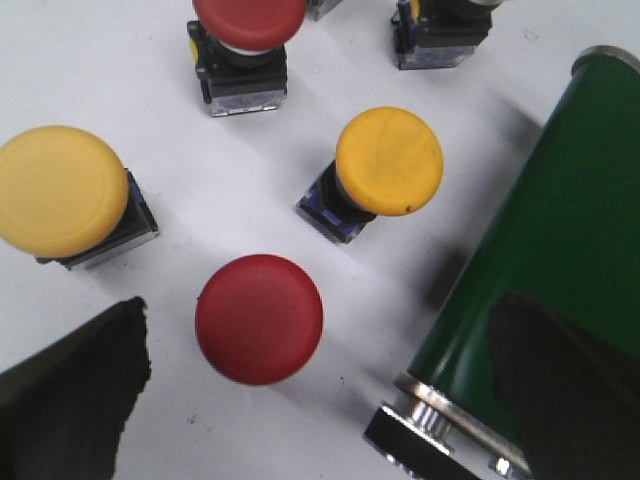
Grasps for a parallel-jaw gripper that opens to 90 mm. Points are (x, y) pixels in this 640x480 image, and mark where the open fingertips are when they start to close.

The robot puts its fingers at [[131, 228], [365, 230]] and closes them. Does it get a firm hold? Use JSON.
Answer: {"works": false, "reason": "slips"}

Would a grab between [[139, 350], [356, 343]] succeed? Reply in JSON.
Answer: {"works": true}

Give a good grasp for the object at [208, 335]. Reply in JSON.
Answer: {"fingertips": [[220, 403], [285, 236]]}

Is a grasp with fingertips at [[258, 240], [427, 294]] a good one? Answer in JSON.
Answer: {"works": false, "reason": "misses"}

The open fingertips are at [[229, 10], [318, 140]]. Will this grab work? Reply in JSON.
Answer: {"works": false, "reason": "finger_hits_object"}

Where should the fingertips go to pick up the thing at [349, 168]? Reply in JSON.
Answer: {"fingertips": [[318, 118], [415, 240]]}

